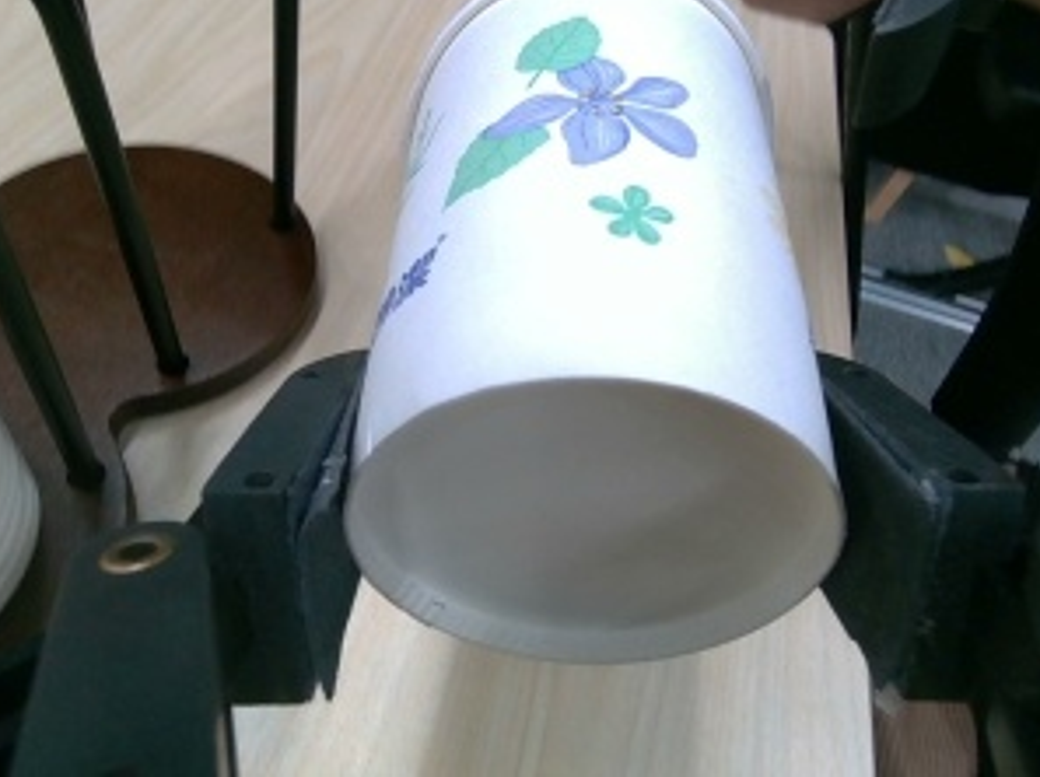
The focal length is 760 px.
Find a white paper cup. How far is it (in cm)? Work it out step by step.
Pixel: (593, 516)
Edge pixels: (372, 350), (795, 273)
Apparent size = sqrt((795 - 372)**2 + (350 - 273)**2) = 430 px
Real size ~ 4.3 cm
Depth = focal length * real size / apparent size = 760 * 4.3 / 430 = 7.6 cm
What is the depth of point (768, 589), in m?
0.08
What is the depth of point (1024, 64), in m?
0.34
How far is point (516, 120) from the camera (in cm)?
8.2
